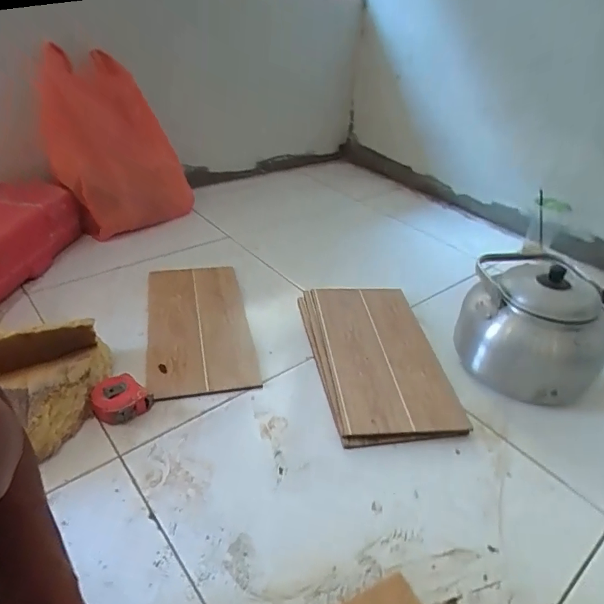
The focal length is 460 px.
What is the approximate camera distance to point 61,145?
114.5cm

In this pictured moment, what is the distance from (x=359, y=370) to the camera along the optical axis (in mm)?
816

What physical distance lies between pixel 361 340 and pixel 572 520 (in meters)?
0.427

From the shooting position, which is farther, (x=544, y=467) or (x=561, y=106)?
(x=561, y=106)

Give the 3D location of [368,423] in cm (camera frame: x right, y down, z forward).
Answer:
(10.4, 18.9, 70.9)

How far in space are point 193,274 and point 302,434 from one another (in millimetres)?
498

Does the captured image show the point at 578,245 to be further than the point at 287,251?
No

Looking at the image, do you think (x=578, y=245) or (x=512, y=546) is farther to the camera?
(x=578, y=245)

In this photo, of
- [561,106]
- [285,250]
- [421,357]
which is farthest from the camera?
[285,250]

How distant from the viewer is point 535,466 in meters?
0.704

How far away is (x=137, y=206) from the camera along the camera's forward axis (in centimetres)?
116.8

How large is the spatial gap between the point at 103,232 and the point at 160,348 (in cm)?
47.5

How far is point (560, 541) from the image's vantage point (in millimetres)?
600

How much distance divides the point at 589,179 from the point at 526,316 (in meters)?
0.805

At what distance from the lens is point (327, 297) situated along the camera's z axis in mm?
1001

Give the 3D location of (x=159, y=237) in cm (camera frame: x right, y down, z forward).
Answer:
(-36.0, -16.2, 115.0)

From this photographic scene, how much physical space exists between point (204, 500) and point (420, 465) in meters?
0.314

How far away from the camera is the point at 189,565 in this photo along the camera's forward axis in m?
0.545

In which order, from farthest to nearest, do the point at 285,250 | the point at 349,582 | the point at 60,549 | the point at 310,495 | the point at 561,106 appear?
the point at 285,250, the point at 561,106, the point at 310,495, the point at 349,582, the point at 60,549

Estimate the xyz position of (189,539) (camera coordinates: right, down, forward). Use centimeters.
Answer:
(-14.0, 29.5, 56.7)

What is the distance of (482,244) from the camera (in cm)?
141.1

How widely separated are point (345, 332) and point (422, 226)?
0.720 m

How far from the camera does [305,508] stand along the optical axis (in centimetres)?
61.4
